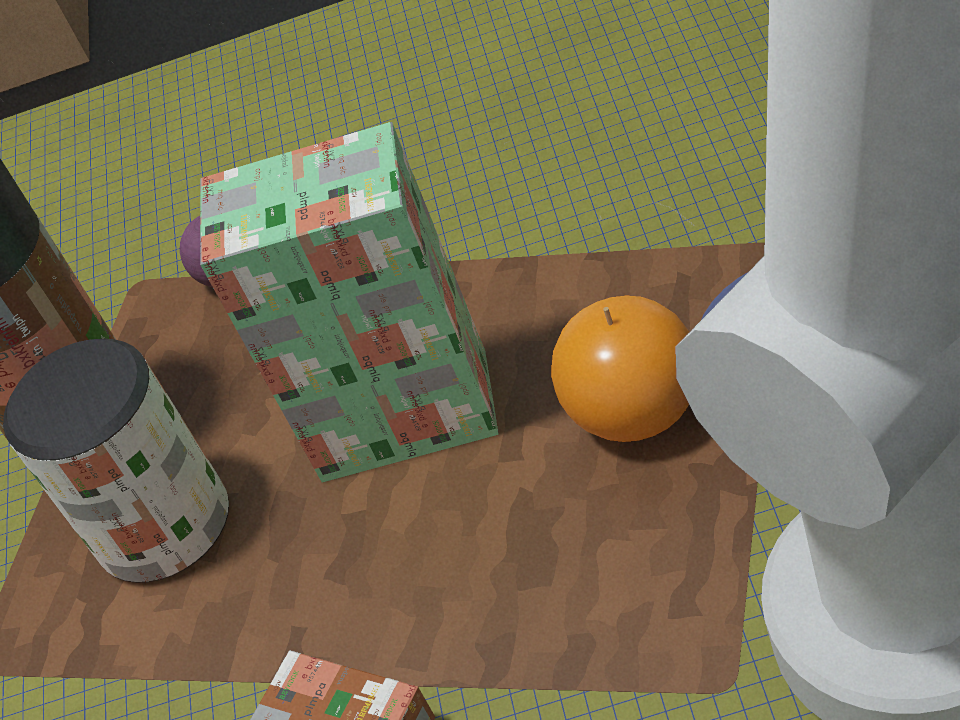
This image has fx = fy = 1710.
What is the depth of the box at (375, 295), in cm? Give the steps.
Real size ≈ 10.8 cm
Edge pixels: (247, 348), (450, 265)
Apparent size = √((450 - 247)² + (348 - 265)²) = 219 px
Depth = focal length × real size / apparent size = 1710 × 10.8 / 219 = 84.3 cm
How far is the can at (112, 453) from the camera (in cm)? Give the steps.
Real size ≈ 12.6 cm
Edge pixels: (47, 356), (187, 567)
Apparent size = √((187 - 47)² + (567 - 356)²) = 253 px
Depth = focal length × real size / apparent size = 1710 × 12.6 / 253 = 85.2 cm
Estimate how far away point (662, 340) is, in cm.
79.8
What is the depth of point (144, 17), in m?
2.435
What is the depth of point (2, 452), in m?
0.957
